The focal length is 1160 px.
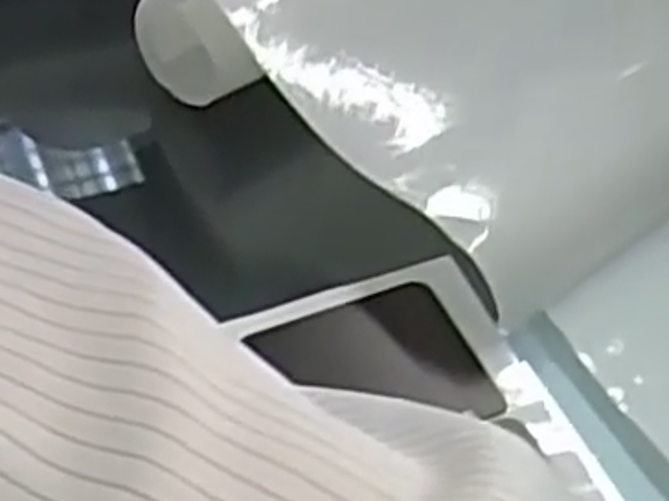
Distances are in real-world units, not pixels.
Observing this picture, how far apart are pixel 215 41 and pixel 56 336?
0.515ft

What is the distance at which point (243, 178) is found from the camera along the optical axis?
1.281 ft

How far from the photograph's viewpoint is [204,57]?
36.3 centimetres

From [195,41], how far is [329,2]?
0.174 feet

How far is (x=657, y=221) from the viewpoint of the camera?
1.092ft

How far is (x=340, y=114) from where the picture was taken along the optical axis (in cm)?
35.0

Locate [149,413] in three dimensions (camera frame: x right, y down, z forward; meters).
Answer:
(-0.032, 0.029, 0.211)

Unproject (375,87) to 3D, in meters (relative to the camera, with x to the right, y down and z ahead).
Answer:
(0.012, -0.048, 0.342)

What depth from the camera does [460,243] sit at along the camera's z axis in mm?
291

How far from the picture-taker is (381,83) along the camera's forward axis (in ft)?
1.120

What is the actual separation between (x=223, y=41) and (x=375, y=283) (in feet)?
0.307

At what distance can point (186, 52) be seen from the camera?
1.206 feet

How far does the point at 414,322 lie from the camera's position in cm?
31.5

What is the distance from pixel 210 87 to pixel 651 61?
139 millimetres

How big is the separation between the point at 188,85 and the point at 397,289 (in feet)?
0.340

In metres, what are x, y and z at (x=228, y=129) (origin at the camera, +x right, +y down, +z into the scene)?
(-0.034, -0.039, 0.378)

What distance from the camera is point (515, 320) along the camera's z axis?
302 millimetres
